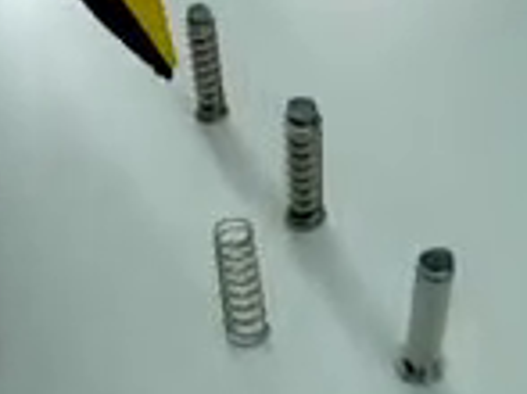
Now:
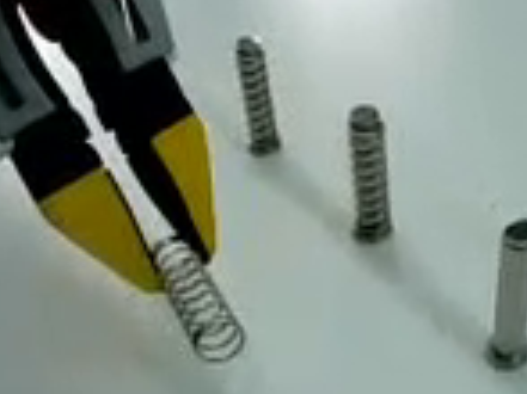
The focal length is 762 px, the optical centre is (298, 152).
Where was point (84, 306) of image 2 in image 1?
[12, 268]
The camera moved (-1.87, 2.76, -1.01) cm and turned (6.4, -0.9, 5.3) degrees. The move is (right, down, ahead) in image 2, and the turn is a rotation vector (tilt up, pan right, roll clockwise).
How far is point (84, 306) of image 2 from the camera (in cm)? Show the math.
Match in image 1: (12, 268)
Lens distortion: too large to triangulate
Depth by eye: about 29.6 cm
